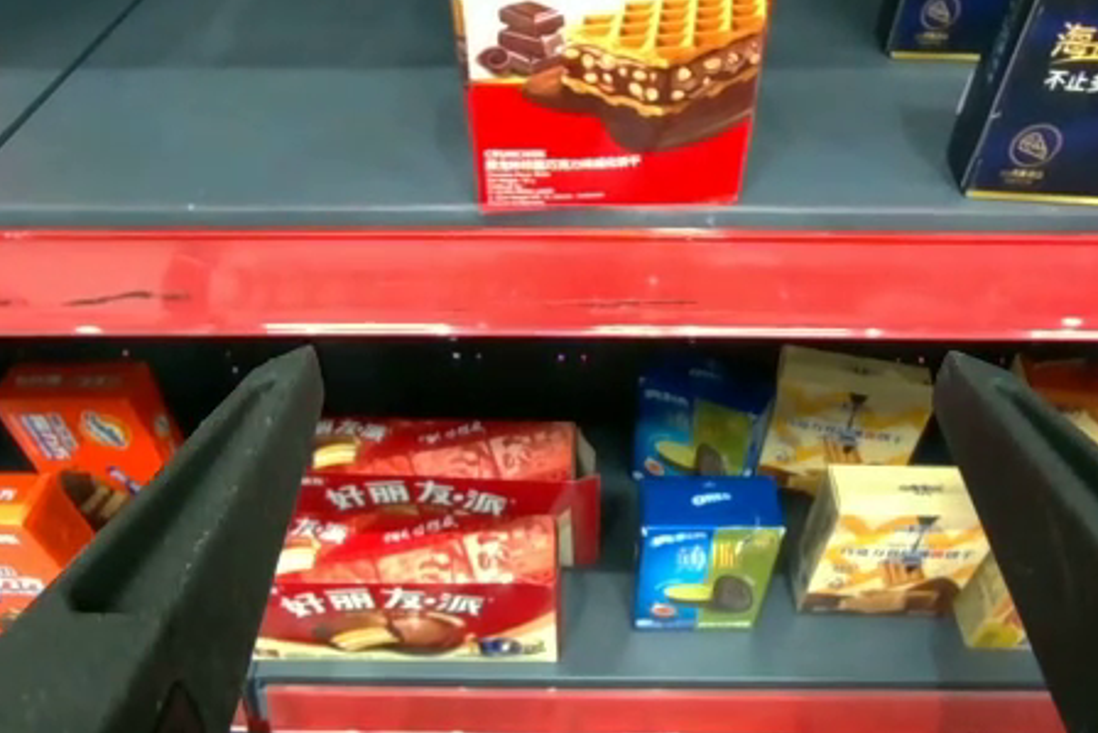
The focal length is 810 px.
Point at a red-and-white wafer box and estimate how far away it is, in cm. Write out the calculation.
Position in the image: (611, 74)
Opposite edges: (469, 84), (758, 84)
Span in the image = 758 − 469 = 289 px
Real span ≈ 8.5 cm
Depth = focal length × real span ÷ span in the image = 810 × 8.5 ÷ 289 = 23.8 cm
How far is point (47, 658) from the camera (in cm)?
7.1
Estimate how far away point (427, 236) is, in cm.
25.5
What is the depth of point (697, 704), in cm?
56.2
